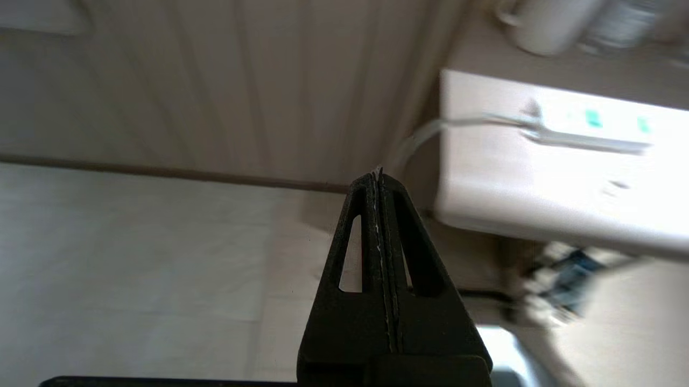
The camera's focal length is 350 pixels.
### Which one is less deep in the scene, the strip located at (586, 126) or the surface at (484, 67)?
the strip located at (586, 126)

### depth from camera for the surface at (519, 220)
approximately 16.3 in

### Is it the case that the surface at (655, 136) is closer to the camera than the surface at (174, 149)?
yes

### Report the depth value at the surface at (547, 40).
approximately 18.8 in

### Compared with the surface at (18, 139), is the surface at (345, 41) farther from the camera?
no

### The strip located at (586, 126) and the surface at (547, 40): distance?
approximately 5.5 in

